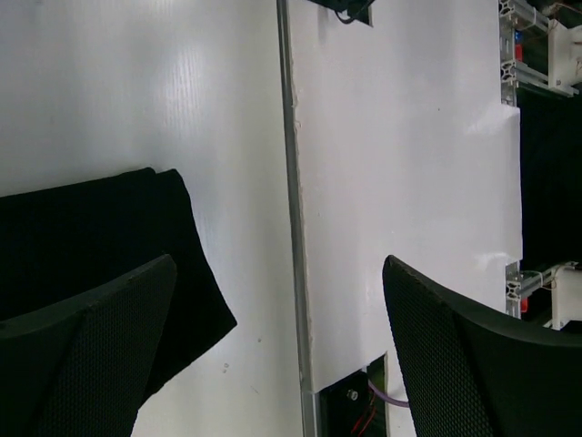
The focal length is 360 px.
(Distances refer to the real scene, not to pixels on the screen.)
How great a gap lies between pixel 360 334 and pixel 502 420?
37.1cm

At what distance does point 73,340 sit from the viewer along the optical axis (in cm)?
8.0

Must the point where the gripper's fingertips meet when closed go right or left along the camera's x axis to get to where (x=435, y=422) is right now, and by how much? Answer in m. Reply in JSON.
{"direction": "right", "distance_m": 0.044}

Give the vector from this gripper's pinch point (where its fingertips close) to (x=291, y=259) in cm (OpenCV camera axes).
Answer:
(0.6, 2.1, 21.5)

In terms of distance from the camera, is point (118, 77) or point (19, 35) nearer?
point (19, 35)

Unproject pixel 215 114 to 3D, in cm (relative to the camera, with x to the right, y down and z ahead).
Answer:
(-6.6, -9.3, 30.9)

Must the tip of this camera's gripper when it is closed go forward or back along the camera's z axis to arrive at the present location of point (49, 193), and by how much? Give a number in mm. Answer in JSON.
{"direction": "forward", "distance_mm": 81}

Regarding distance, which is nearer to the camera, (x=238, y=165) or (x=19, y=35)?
(x=19, y=35)

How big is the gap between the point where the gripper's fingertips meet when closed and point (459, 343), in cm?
8.3

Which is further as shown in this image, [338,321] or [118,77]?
[338,321]

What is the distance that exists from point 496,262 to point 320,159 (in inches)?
18.49

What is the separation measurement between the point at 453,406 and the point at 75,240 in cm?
24.2

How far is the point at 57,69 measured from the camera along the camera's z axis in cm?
23.8

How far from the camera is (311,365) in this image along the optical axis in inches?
14.74

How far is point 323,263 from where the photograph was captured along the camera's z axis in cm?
38.2

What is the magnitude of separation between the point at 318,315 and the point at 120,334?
297mm

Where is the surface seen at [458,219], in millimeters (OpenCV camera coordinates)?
(268, -3, 567)

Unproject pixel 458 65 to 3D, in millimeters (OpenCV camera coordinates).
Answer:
(266, -249, 562)

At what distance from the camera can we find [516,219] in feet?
2.35

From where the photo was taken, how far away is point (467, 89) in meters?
0.58

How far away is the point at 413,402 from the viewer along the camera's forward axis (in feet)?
0.36

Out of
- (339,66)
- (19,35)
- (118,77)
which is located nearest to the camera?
(19,35)

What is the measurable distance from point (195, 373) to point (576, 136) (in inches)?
37.01

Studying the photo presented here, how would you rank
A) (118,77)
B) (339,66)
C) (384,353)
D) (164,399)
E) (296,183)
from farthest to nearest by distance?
(384,353) → (339,66) → (296,183) → (164,399) → (118,77)

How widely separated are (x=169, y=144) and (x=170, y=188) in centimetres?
3.7

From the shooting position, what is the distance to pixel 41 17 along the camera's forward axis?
9.12 inches

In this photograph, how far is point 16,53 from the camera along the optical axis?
0.22 m
